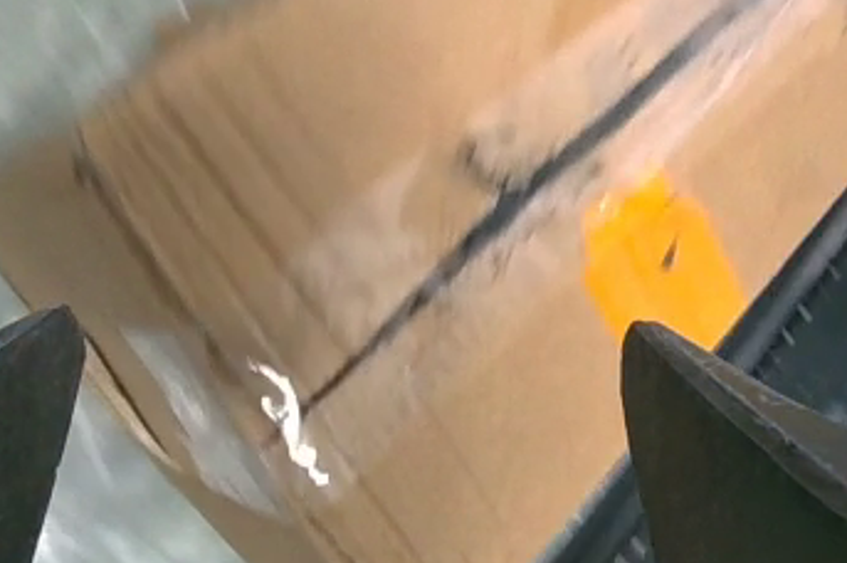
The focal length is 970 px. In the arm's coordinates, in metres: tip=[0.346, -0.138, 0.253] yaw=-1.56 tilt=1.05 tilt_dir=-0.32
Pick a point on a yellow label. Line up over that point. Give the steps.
Yellow label: at (660, 267)
Where the gripper would land: (210, 325)
Error right in the image: about 0.131 m
Error up in the image: about 0.016 m
Image right, in the arm's axes = (cos(yaw), sin(yaw)) = (cos(-1.56), sin(-1.56)) = (0.011, -1.000)
Image up, in the arm's axes = (-sin(yaw), cos(yaw)) = (1.000, 0.011)
Move = error right * image right + error up * image up = 0.131 * (0.011, -1.000) + 0.016 * (1.000, 0.011) = (0.017, -0.131) m
Goal = tip + move = (0.346, -0.138) + (0.017, -0.131) = (0.363, -0.269) m
Length of the move = sqrt(0.017^2 + (-0.131)^2) = 0.132 m
Already lined up (within 0.02 m)? 0.132 >= 0.02, so no
